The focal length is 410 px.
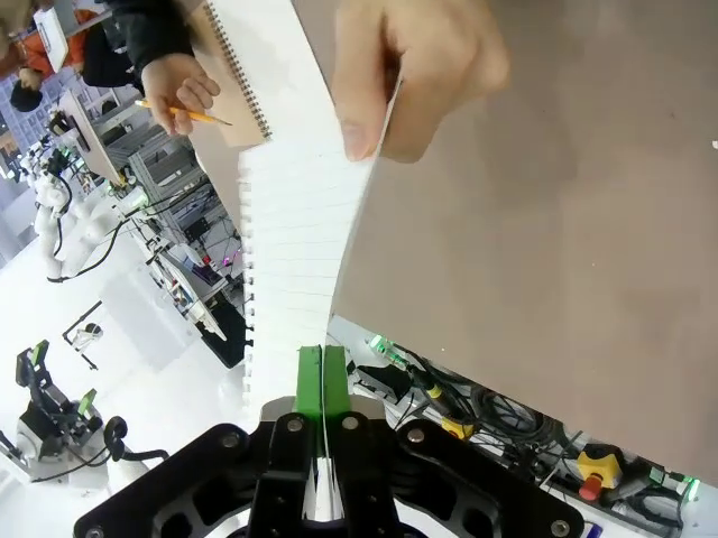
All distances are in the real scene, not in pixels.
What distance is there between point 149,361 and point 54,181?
1310mm

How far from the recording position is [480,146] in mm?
291

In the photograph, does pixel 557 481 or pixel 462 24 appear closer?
pixel 462 24

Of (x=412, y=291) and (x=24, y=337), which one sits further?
(x=24, y=337)

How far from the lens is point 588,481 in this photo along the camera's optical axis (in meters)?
0.623

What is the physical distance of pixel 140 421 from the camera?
91.97 inches

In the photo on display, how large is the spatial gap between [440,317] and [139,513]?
44.7 centimetres

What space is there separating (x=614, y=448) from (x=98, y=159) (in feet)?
8.311

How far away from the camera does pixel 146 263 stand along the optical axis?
97.94 inches

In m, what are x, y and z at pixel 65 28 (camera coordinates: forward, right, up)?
(1.288, -1.396, 1.186)

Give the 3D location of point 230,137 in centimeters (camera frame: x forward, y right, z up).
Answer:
(56.2, -19.3, 21.1)

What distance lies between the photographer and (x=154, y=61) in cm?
40.1

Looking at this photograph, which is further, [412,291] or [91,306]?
[91,306]

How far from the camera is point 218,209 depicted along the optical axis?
7.483 ft

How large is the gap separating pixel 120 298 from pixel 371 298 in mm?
2395

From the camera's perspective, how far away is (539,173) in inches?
10.63

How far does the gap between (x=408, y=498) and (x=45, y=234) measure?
2.528 meters

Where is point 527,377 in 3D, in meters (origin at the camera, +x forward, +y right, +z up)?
(0.439, 0.195, -0.115)

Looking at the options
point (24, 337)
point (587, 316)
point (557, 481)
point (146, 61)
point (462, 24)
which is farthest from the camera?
point (24, 337)

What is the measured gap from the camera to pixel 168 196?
2064 mm

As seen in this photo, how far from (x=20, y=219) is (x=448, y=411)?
4.048 metres

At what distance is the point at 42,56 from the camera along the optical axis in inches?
67.23

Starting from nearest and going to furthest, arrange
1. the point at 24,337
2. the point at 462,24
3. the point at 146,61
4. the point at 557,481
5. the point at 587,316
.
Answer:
the point at 462,24 < the point at 587,316 < the point at 146,61 < the point at 557,481 < the point at 24,337
